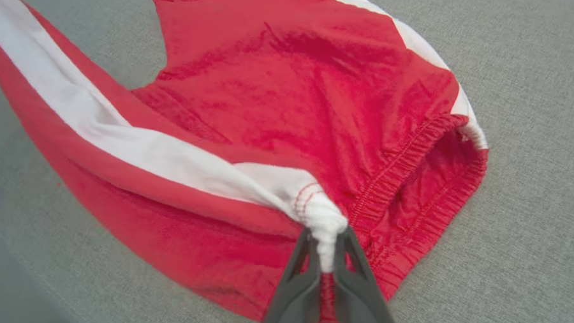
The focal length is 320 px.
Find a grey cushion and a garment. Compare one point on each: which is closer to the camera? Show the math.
Grey cushion: at (529, 303), depth ≈ 17.1 cm
Garment: at (299, 124), depth ≈ 21.8 cm
Depths: 17.1 < 21.8
Closer to the camera: grey cushion
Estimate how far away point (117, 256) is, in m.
0.212
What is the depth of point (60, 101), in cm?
14.8
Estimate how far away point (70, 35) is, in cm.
29.1
